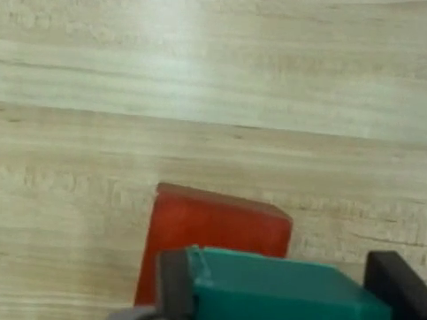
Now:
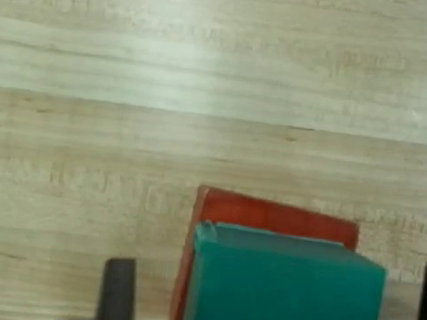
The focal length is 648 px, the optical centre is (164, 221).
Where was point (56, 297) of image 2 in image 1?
[34, 288]
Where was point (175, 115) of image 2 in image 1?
[134, 119]
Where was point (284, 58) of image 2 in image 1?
[231, 64]
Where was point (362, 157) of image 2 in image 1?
[305, 152]
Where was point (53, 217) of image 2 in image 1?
[28, 215]
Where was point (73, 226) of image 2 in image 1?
[47, 223]
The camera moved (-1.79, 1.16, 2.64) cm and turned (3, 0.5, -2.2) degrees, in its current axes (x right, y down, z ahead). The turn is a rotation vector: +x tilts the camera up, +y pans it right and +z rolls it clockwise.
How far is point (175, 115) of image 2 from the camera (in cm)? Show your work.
Match in image 1: (134, 119)
Lens distortion: small
Corrected for the turn = (134, 119) rotated by (-3, -0.5, 2.2) degrees = (132, 152)
Shift in x = 132 − 175 = -43 px
Pixels from centre = 132 − 164 = -32 px
Depth = (focal length × move right − pixels from centre × move ahead) ÷ shift = (648 × (-1.79) − (-32) × 2.64) ÷ (-43) = (-1159.92 − (-84.48)) ÷ (-43) = -1075.44 ÷ (-43) = 25.0 cm
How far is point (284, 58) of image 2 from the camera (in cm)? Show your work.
Match in image 1: (231, 64)
Lens distortion: small
Corrected for the turn = (231, 64) rotated by (-3, -0.5, 2.2) degrees = (230, 102)
Shift in x = 230 − 284 = -54 px
Pixels from centre = 230 − 164 = 66 px
Depth = (focal length × move right − pixels from centre × move ahead) ÷ shift = (648 × (-1.79) − 66 × 2.64) ÷ (-54) = (-1159.92 − 174.24) ÷ (-54) = -1334.16 ÷ (-54) = 24.7 cm
